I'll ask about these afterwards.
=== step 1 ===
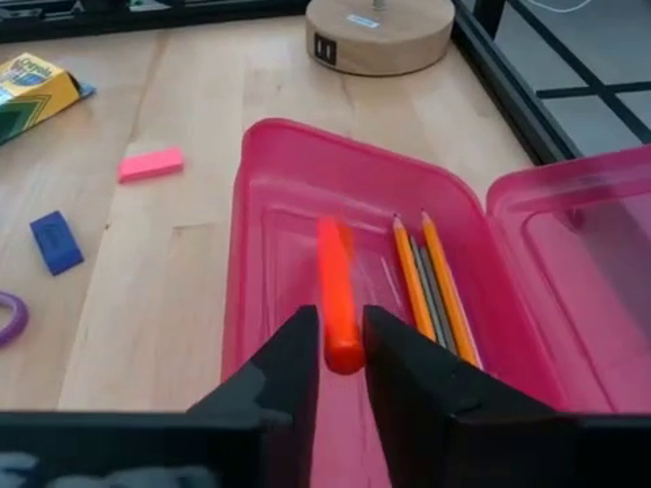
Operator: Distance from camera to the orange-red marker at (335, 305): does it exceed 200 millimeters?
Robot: no
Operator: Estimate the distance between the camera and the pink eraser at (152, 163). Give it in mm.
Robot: roughly 318 millimeters
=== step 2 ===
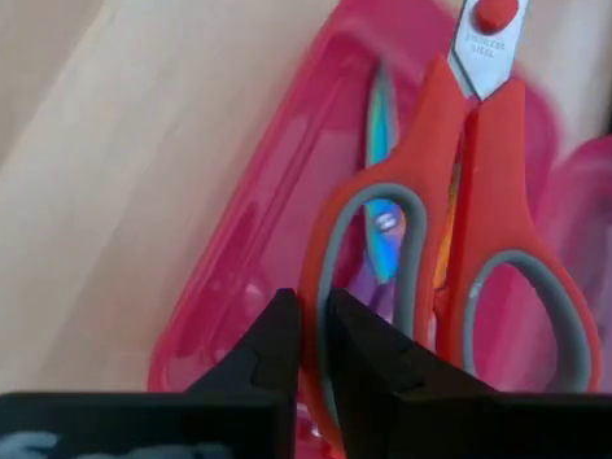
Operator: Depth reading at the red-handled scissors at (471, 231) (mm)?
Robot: roughly 105 millimeters
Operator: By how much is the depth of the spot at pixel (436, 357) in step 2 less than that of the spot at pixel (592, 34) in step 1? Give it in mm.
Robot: 2127 millimeters
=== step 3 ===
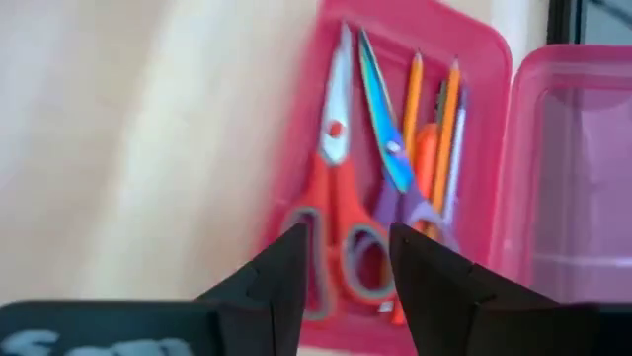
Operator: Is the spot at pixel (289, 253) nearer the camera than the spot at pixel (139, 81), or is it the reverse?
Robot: the spot at pixel (289, 253)
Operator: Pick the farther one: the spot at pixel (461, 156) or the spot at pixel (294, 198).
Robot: the spot at pixel (461, 156)
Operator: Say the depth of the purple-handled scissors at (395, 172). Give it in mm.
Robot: roughly 204 millimeters
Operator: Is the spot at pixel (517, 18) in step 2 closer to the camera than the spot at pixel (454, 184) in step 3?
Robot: yes
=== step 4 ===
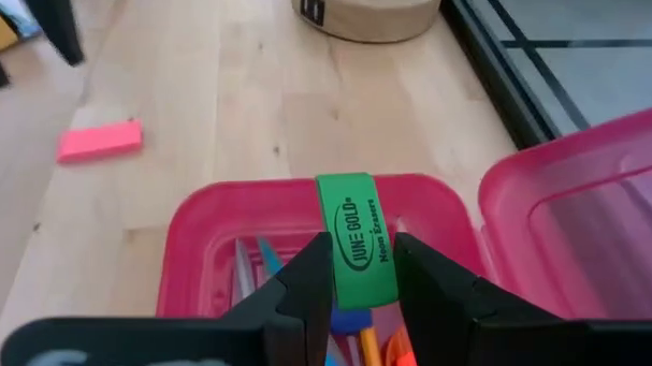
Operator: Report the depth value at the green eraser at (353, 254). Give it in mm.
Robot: roughly 102 millimeters
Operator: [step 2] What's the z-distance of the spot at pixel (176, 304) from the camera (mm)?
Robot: roughly 172 millimeters
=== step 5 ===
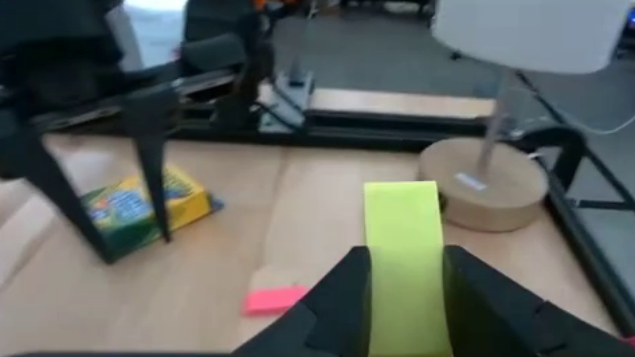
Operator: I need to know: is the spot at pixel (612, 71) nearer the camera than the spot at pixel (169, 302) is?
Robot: no
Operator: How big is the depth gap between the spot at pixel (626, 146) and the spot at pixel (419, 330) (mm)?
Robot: roughly 2192 millimeters
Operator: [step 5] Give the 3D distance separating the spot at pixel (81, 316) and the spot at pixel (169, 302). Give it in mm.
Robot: roughly 62 millimeters
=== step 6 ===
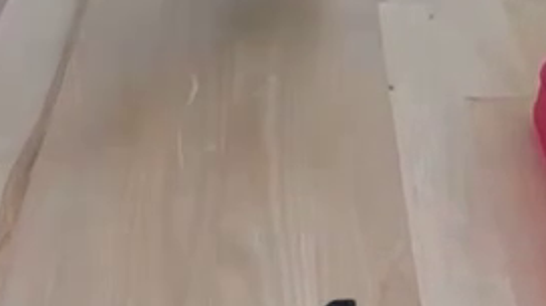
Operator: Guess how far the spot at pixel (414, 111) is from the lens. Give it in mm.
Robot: roughly 384 millimeters
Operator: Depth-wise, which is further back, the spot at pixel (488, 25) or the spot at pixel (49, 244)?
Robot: the spot at pixel (488, 25)
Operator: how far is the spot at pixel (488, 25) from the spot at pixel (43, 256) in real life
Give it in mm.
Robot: roughly 313 millimeters
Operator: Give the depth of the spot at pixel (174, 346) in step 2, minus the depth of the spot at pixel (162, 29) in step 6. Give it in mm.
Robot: -271 millimeters
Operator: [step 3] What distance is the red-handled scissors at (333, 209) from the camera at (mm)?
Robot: roughly 189 millimeters
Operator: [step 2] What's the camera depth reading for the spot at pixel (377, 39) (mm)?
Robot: roughly 215 millimeters
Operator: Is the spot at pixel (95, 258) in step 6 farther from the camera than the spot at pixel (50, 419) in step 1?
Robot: yes
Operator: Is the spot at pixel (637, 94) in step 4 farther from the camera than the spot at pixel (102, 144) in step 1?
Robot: yes
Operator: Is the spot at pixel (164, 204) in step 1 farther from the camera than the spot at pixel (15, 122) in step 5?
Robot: yes
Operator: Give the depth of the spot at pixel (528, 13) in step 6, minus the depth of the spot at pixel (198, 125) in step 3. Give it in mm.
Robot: 272 millimeters
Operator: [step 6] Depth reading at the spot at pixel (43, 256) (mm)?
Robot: roughly 319 millimeters
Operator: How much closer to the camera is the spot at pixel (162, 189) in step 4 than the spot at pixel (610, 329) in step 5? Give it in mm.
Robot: 119 millimeters
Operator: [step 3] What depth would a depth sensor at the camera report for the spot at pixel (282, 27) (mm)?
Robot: roughly 208 millimeters
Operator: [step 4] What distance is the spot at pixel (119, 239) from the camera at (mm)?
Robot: roughly 185 millimeters
